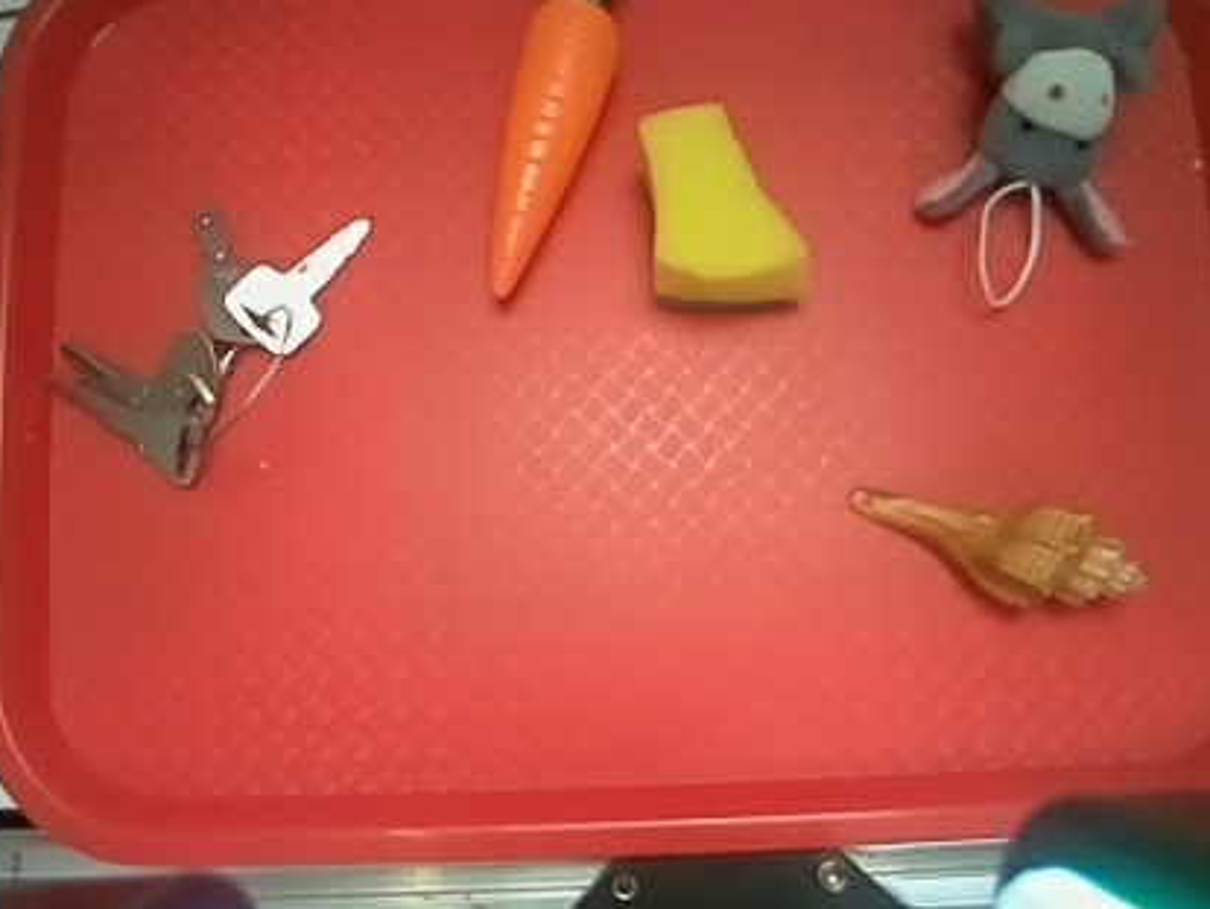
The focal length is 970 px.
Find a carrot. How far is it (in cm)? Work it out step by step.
Position in the image: (550, 94)
Opposite edges: (514, 93), (601, 115)
Apparent size = √((601 − 514)² + (115 − 93)²) = 90 px
Actual size ≈ 2.7 cm
Distance = focal length × actual size ÷ apparent size = 970 × 2.7 ÷ 90 = 29.1 cm
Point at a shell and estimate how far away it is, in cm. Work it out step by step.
Position in the image: (1009, 553)
Opposite edges: (992, 604), (1000, 511)
Apparent size = √((1000 − 992)² + (604 − 511)²) = 93 px
Actual size ≈ 2.8 cm
Distance = focal length × actual size ÷ apparent size = 970 × 2.8 ÷ 93 = 29.2 cm
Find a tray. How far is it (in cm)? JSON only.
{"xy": [650, 761], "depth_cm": 29.1}
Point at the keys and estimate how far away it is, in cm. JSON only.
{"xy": [208, 346], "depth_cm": 30.2}
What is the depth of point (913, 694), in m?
0.29
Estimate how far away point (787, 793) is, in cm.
28.5
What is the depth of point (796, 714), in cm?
29.2
